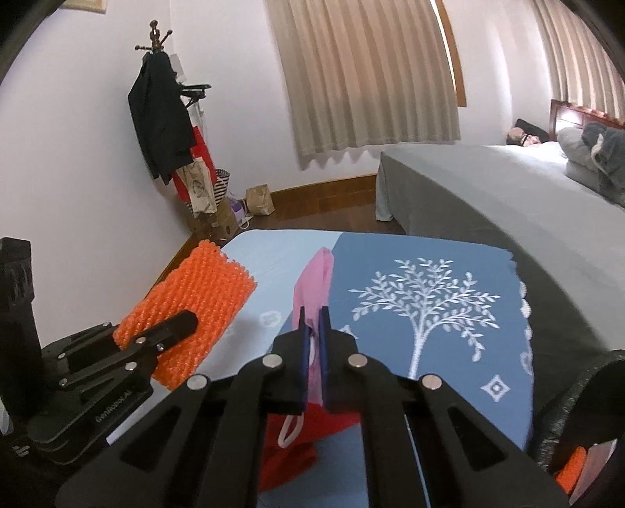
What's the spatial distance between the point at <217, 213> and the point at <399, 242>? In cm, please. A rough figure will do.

151 cm

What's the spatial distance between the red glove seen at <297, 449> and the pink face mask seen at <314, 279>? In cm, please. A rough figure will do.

15 cm

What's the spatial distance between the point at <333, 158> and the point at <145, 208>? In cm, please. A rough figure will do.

155 cm

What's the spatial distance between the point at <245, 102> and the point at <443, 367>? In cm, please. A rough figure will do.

216 cm

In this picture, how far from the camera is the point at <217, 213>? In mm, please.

1626 mm

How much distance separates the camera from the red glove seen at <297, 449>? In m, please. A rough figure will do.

0.15 m

